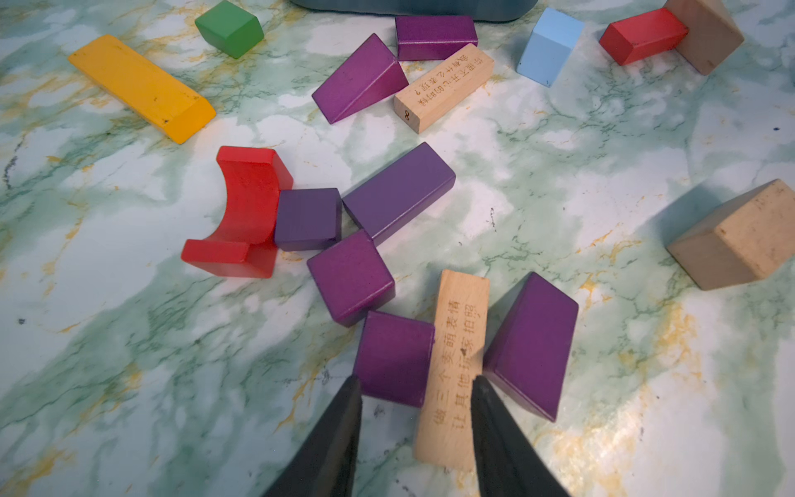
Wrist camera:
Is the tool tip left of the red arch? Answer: no
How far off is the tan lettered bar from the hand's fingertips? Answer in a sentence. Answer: The distance from the fingertips to the tan lettered bar is 3.6 centimetres.
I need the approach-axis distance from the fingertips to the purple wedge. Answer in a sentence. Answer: The axial distance from the jaws to the purple wedge is 3.0 centimetres.
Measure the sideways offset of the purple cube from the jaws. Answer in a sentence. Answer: Laterally, the purple cube lies away from the gripper tips by 0.7 centimetres to the left.
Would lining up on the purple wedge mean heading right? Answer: yes
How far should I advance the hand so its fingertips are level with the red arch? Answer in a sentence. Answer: In the gripper's forward direction, the gap from the tips to the red arch measures 7.5 centimetres.
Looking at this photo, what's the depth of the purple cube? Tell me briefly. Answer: The depth of the purple cube is 11.3 centimetres.
